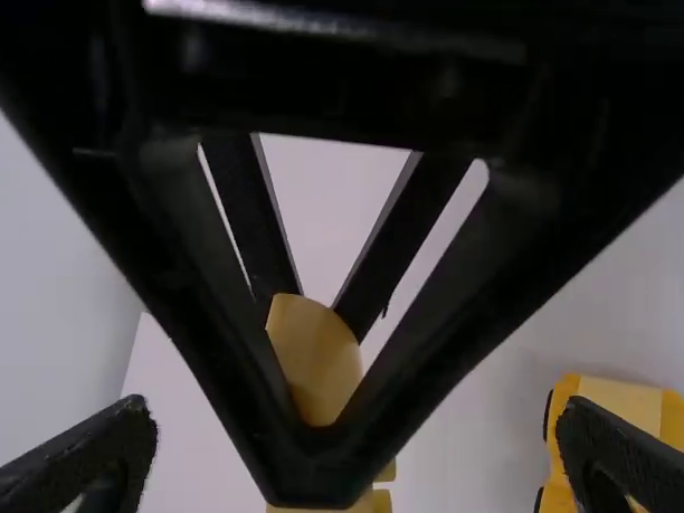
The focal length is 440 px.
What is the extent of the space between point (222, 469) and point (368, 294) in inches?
12.65

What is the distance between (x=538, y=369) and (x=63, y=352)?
431mm

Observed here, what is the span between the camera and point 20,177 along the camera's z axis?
1.271ft

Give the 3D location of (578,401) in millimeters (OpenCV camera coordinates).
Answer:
(48, 30, 87)

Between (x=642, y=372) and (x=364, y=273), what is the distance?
191mm

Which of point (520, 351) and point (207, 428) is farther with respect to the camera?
point (207, 428)

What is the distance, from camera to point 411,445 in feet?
0.885

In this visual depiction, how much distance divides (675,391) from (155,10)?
0.826 ft

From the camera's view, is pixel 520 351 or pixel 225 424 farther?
pixel 520 351

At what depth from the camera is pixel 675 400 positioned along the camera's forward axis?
0.192m

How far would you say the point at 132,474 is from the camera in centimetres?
8.7

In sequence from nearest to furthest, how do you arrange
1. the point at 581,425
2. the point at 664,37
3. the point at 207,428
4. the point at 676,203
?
the point at 664,37, the point at 581,425, the point at 676,203, the point at 207,428

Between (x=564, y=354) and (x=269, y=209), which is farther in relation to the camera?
(x=564, y=354)

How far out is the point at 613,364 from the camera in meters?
0.218

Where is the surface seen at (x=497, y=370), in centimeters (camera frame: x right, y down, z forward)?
(9.0, 6.6, 25.0)

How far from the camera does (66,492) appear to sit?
0.224 ft

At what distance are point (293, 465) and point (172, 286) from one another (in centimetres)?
3.7

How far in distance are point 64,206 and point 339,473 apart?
0.446 meters

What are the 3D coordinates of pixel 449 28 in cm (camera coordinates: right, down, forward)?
(0.8, -1.8, 3.4)

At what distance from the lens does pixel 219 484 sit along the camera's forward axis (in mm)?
353

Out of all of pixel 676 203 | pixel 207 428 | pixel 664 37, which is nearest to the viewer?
pixel 664 37

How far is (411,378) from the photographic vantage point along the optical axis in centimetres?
5.8

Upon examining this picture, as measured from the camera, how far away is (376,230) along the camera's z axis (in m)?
0.096
